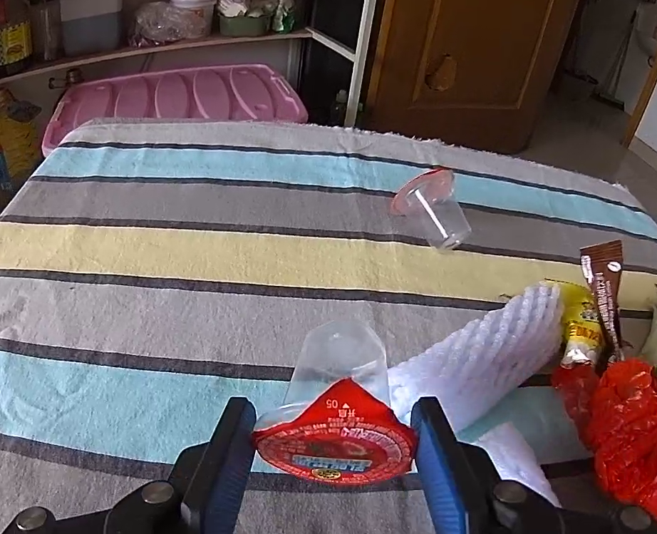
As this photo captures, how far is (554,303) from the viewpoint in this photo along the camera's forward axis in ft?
0.659

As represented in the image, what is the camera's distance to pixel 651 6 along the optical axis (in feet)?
7.766

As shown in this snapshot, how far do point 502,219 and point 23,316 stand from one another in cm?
32.8

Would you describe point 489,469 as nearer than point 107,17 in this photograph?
Yes

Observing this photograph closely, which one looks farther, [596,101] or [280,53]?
[596,101]

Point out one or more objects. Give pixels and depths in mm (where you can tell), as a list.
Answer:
- pink lid (422, 185): 263 mm
- clear jelly cup (336, 402)
- striped desk (112, 295): 215 mm

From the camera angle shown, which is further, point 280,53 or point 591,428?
point 280,53

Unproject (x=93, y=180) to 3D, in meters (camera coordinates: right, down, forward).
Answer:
(-0.176, -0.067, 0.291)

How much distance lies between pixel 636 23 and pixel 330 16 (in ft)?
10.605

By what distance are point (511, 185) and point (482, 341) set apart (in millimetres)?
230

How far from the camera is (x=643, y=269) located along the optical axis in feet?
0.992

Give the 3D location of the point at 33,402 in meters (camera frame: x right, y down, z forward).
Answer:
(-0.136, 0.060, 0.161)

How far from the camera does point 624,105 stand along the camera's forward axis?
2825 millimetres

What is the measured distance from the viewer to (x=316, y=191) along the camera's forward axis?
30.9 centimetres

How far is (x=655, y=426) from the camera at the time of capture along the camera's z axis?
0.423 feet

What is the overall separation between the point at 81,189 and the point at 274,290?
17.5 centimetres

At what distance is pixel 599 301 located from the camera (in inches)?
8.20

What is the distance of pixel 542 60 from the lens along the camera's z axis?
4.382 ft
